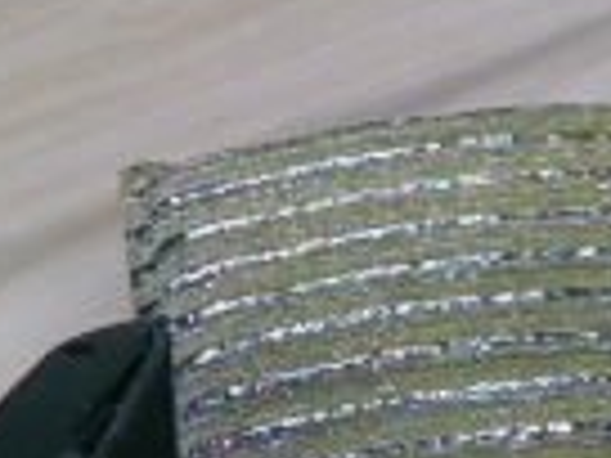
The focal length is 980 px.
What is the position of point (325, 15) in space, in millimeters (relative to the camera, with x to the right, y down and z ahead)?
(5, -48, 228)

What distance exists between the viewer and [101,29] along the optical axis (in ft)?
0.773

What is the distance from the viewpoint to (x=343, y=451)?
0.125m

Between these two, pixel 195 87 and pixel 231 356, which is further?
pixel 195 87

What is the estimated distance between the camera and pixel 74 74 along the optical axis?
0.229m

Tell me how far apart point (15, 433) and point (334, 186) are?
0.077 metres

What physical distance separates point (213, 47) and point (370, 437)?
126mm

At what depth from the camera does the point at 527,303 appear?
13.2cm

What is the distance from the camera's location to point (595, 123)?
145mm

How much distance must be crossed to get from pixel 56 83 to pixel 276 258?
0.351 ft

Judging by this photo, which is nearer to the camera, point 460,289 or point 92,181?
point 460,289

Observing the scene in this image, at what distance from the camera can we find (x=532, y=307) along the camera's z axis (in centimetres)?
13.1

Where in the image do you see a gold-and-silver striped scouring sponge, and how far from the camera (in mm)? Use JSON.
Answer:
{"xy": [527, 446], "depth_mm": 122}

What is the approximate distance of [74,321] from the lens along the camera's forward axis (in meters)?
0.194

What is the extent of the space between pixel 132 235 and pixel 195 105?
0.069 meters

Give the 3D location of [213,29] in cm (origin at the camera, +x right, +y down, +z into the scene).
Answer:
(-2.0, -4.5, 23.0)

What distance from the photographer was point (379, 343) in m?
0.131
